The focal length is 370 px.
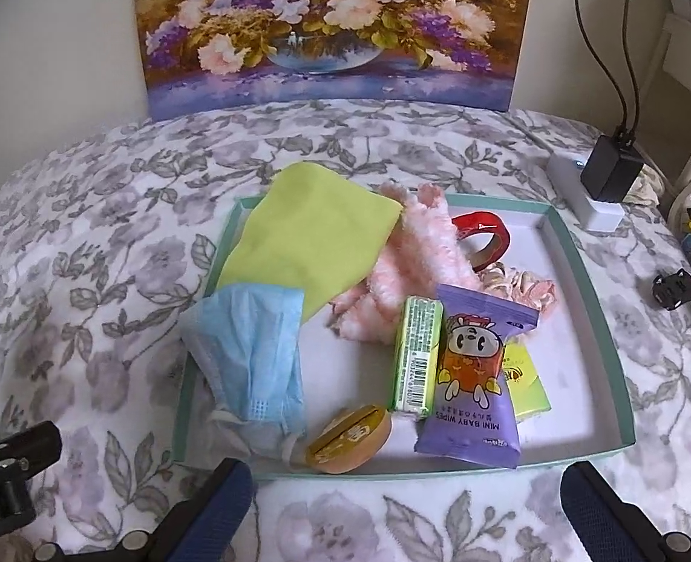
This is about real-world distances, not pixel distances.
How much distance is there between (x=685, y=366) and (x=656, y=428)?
83 mm

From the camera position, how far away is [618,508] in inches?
2.26

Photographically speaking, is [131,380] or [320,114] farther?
[320,114]

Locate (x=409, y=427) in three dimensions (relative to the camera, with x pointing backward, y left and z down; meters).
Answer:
(-0.217, -0.039, 0.091)

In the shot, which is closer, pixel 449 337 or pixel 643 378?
pixel 449 337

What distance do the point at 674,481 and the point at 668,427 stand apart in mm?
46

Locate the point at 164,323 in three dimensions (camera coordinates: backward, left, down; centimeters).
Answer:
(-28.5, 15.3, 2.8)

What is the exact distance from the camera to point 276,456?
20.7cm

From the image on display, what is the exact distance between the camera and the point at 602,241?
0.324m

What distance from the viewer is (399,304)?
25.6cm

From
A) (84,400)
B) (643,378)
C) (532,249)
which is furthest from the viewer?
(532,249)

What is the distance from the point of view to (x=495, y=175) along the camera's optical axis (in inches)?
15.37

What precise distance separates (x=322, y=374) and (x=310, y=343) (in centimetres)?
2.6

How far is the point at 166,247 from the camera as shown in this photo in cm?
34.3

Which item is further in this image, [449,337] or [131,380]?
[131,380]

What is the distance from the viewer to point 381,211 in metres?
0.249

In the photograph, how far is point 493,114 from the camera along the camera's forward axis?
501mm

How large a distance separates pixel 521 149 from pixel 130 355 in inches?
19.30

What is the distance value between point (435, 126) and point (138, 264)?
394mm

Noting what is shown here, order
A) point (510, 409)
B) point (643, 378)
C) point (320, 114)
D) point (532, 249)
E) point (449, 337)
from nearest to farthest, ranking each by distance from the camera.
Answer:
point (510, 409)
point (449, 337)
point (643, 378)
point (532, 249)
point (320, 114)

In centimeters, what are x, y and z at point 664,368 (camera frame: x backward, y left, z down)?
(-22.7, -27.2, 6.2)

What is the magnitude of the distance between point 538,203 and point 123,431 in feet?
1.315

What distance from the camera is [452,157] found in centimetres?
41.2
